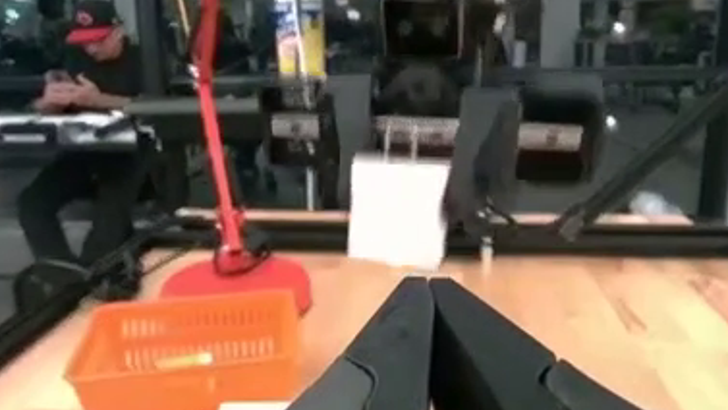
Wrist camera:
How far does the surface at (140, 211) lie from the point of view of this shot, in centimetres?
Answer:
264
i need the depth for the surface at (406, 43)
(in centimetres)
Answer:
34
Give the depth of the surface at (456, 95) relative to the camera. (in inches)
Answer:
13
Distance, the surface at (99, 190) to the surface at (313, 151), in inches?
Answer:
95
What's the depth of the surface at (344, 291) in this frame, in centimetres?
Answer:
67
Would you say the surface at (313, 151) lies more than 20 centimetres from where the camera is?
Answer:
yes
